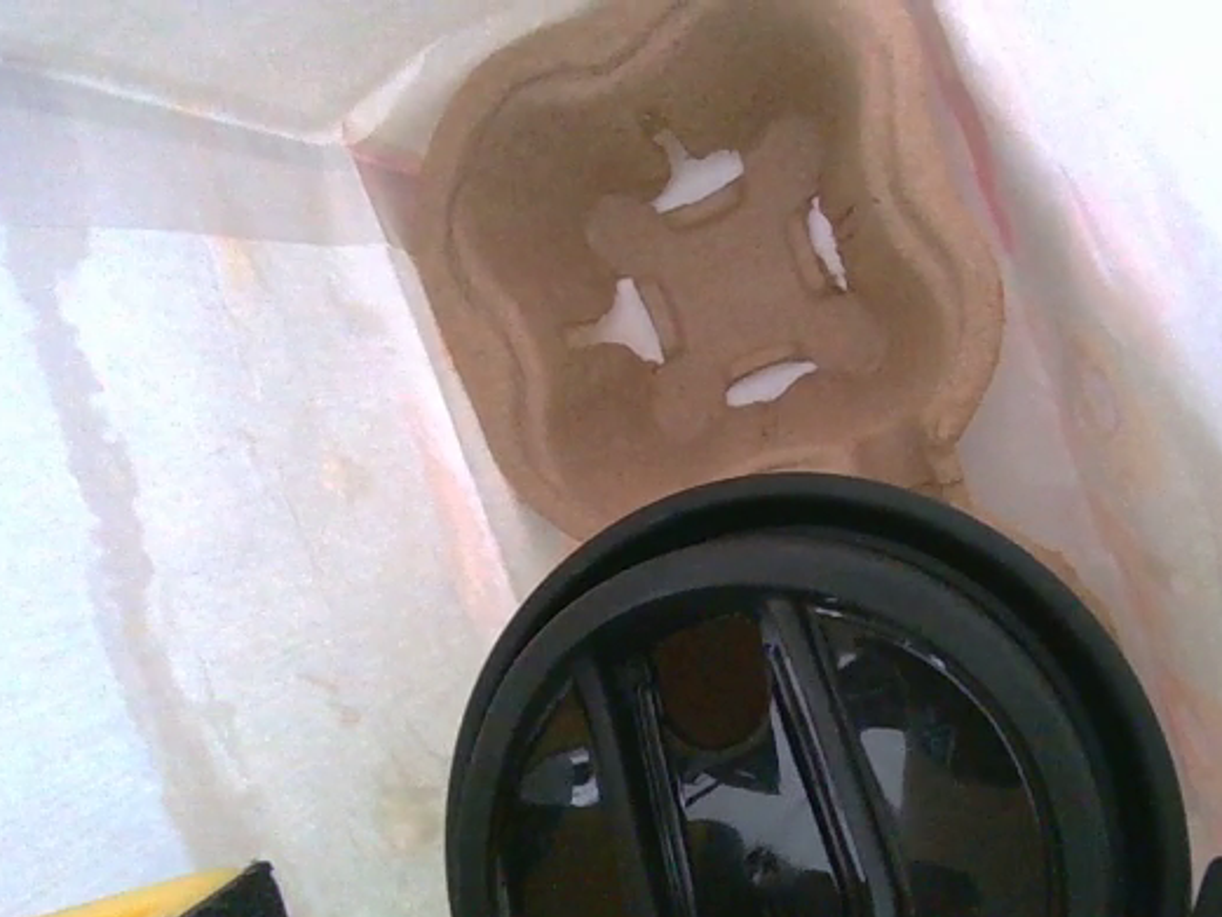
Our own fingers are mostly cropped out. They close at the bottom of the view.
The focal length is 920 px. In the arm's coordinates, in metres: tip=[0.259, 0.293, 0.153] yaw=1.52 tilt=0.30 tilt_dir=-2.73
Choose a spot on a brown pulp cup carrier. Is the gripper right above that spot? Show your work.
Brown pulp cup carrier: pixel (550, 165)
Going straight down, the gripper lands at: (760, 818)
Offset right in the picture ≈ -0.052 m
Offset up in the picture ≈ 0.097 m
Picture right, in the arm's axes = (cos(yaw), sin(yaw)) = (cos(1.52), sin(1.52)) = (0.051, 0.999)
Picture up, in the arm's axes = (-sin(yaw), cos(yaw)) = (-0.999, 0.051)
Move = offset right × picture right + offset up × picture up = -0.052 × (0.051, 0.999) + 0.097 × (-0.999, 0.051) = (-0.100, -0.047) m
Target = tip + move = (0.259, 0.293) + (-0.100, -0.047) = (0.159, 0.246) m
Length of the move = √((-0.100)² + (-0.047)²) = 0.110 m
Lined up (within 0.02 m)? 0.110 ≥ 0.02, so no
